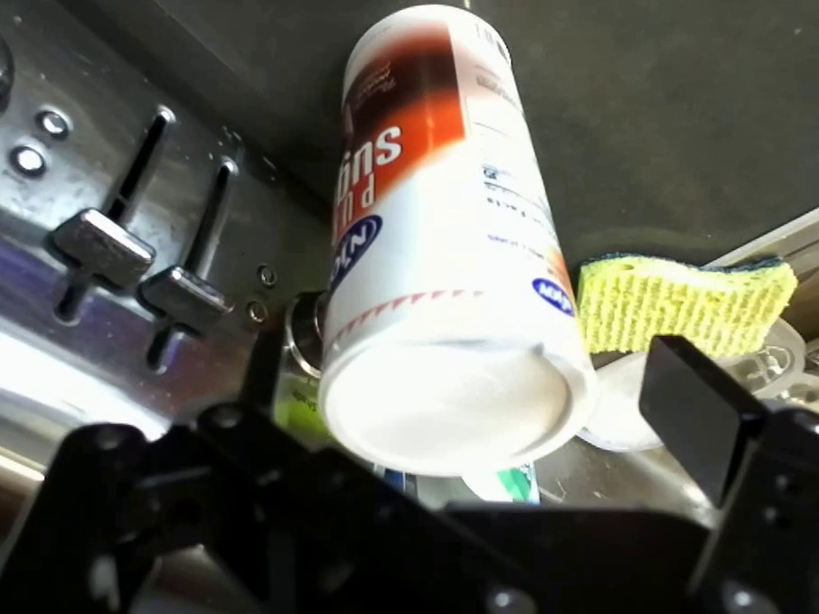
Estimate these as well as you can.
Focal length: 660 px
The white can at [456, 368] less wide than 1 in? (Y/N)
N
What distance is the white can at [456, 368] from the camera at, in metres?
0.175 m
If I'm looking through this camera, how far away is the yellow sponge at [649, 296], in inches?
15.2 in
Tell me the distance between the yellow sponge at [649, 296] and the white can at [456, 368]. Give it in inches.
10.2 in
